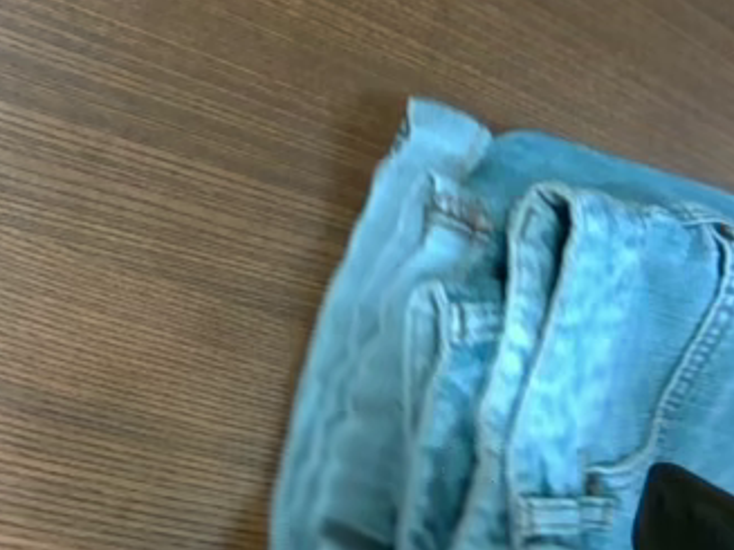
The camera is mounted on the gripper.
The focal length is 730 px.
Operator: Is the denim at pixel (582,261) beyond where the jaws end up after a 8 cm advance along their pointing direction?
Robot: Yep.
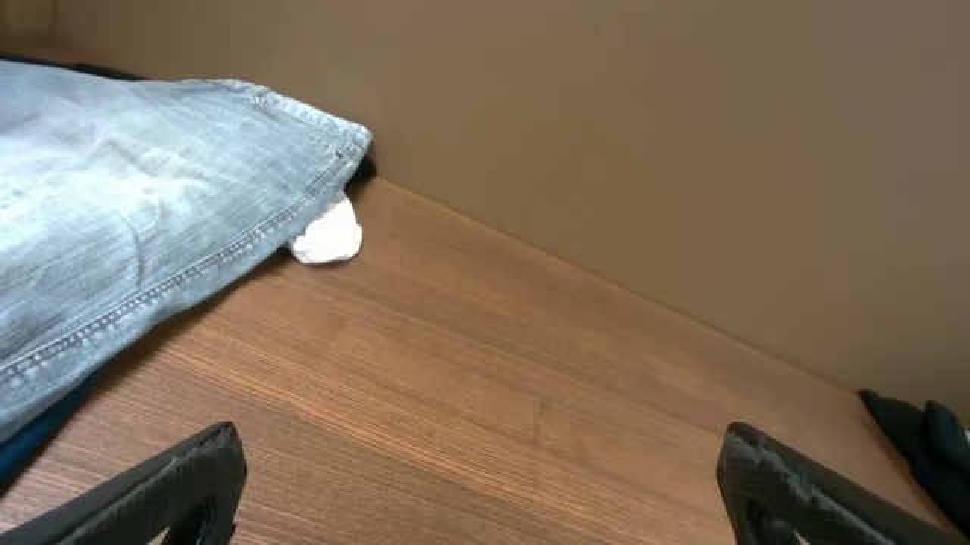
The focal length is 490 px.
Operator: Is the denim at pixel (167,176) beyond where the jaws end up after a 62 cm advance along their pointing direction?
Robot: Nope.
